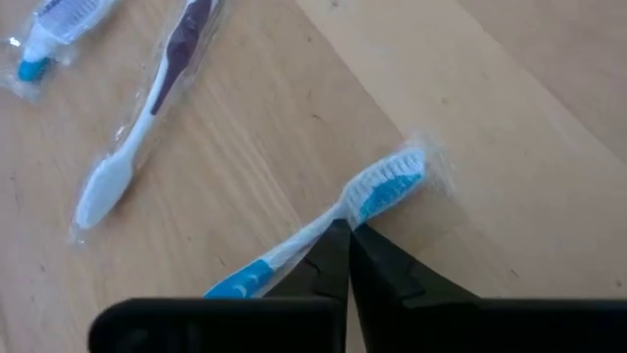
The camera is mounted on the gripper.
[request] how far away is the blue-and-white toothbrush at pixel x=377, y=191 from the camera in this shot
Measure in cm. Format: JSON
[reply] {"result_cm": 10.4}
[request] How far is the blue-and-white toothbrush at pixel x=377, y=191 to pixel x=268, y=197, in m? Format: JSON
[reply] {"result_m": 0.042}
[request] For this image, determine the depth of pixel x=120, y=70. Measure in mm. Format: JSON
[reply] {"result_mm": 157}
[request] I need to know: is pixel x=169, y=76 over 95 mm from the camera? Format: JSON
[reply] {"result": true}
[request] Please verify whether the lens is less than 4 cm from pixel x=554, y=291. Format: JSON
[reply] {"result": false}
